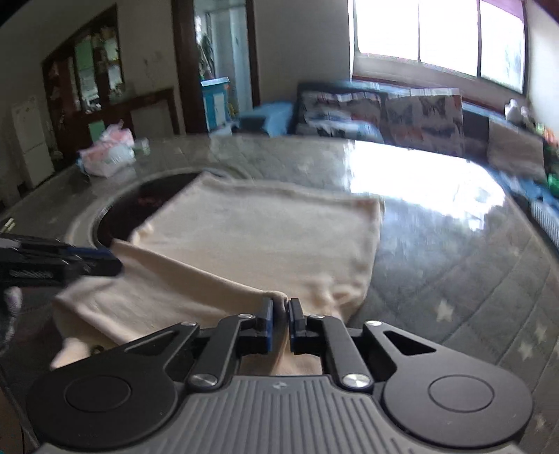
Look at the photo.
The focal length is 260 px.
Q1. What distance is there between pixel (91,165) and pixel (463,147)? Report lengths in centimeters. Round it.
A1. 209

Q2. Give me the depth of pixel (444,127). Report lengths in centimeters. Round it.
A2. 144

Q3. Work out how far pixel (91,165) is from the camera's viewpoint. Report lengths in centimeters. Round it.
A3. 48

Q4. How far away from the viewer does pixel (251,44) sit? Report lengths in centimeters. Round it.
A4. 172

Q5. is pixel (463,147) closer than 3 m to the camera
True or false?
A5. True

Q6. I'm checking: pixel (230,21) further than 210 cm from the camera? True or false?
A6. True

